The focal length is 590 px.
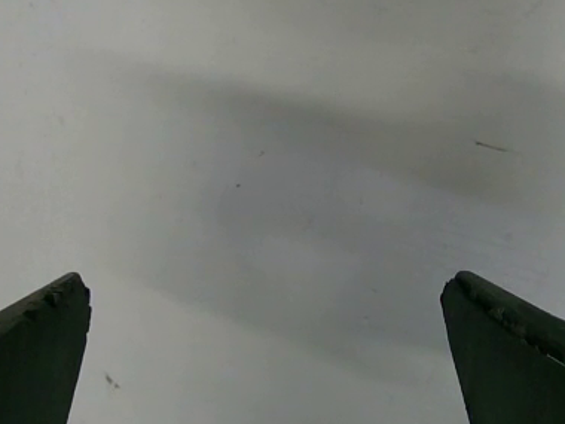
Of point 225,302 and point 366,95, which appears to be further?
point 225,302

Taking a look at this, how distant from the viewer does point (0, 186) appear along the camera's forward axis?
27.2 centimetres

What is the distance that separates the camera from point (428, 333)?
20.8 centimetres

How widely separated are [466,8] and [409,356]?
0.119 metres

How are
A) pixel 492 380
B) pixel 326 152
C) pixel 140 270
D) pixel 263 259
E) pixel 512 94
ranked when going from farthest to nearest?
pixel 140 270
pixel 263 259
pixel 326 152
pixel 512 94
pixel 492 380

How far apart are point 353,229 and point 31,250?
0.528ft

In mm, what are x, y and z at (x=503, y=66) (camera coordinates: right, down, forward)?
(65, -43, 173)

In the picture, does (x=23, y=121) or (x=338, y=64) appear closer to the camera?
(x=338, y=64)

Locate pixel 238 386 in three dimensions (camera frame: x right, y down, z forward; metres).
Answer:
(-0.019, 0.074, 0.249)

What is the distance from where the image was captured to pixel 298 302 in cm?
22.5

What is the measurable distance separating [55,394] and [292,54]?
0.128 m

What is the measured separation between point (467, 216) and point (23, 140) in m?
0.192

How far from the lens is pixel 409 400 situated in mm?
218

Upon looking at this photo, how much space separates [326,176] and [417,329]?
0.063 metres

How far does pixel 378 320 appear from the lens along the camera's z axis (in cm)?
21.4

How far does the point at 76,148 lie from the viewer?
0.247 meters

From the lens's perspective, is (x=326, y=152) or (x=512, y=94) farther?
(x=326, y=152)

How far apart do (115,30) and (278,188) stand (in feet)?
0.290

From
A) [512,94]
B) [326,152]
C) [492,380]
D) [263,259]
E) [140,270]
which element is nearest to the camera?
[492,380]

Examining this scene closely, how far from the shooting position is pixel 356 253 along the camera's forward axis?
21.0 cm

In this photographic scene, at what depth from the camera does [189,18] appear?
0.684ft

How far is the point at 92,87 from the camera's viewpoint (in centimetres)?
23.4

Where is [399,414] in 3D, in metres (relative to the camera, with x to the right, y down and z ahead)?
(0.043, 0.076, 0.222)
